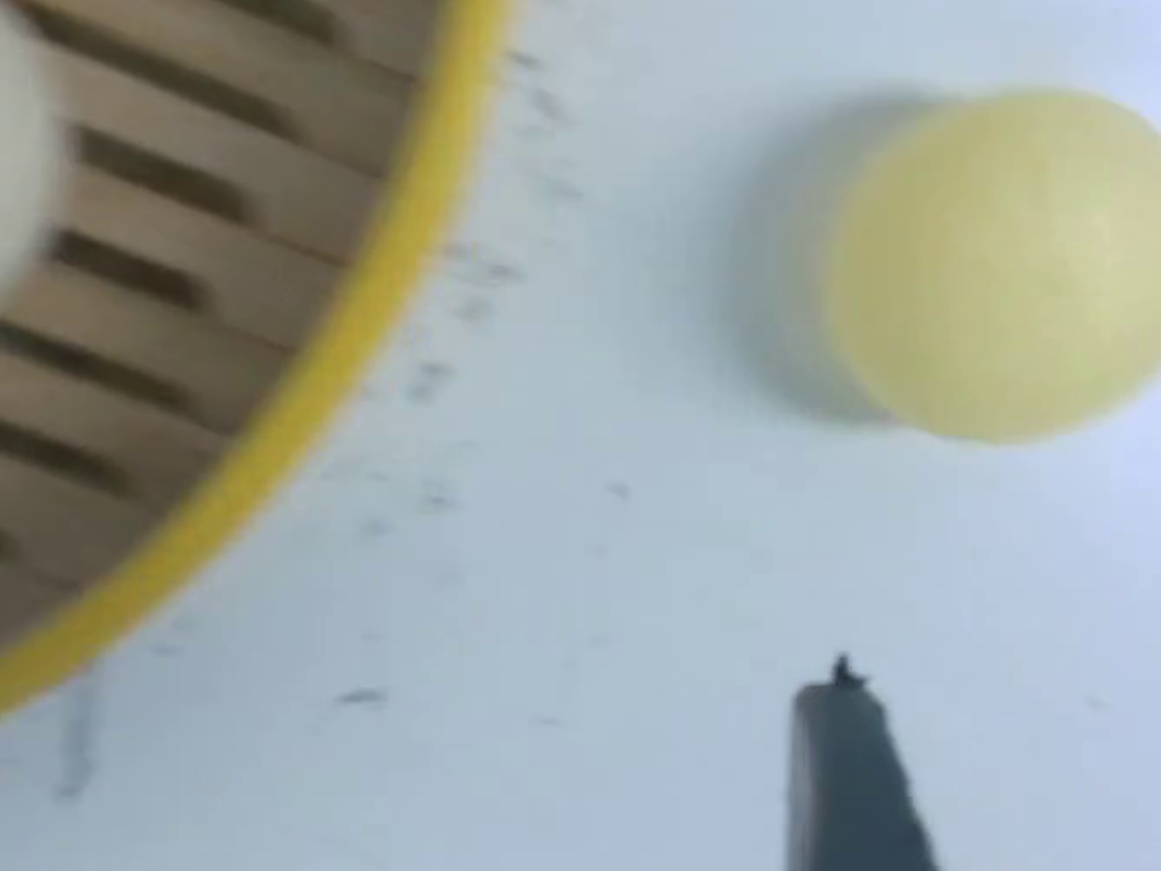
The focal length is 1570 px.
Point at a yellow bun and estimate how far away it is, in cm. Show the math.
Pixel: (1016, 257)
Endpoints: (981, 101), (1048, 434)
Size in pixels = √((1048 − 981)² + (434 − 101)²) = 340 px
True size ≈ 5.2 cm
Depth = focal length × true size ÷ size in pixels = 1570 × 5.2 ÷ 340 = 24.0 cm
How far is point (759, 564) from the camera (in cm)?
26.6
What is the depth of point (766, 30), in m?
0.26
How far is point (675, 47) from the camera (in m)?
0.26
